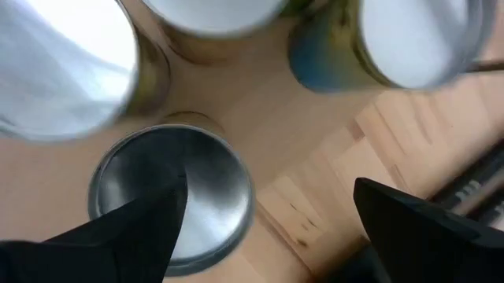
**Question:** In the camera's view, would moving the gripper a little to the right bring it sideways nearer to the round grey lid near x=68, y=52?
**Answer:** no

**Question:** Cropping away the half of the image with the round grey lid, which half would be kept, left or right?
**Answer:** right

